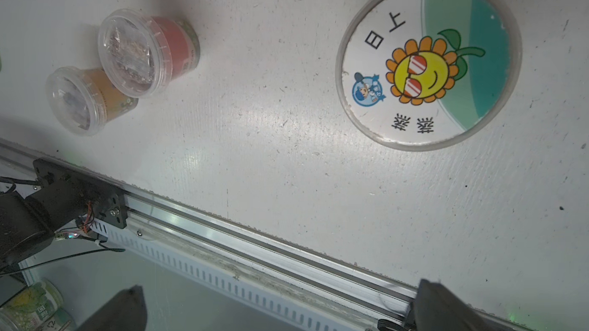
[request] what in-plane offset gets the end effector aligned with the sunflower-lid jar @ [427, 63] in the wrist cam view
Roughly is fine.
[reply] 0.08 meters to the right / 0.06 meters up
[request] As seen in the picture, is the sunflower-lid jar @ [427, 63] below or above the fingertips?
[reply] above
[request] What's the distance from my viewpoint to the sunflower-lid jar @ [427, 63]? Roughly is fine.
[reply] roughly 0.14 meters
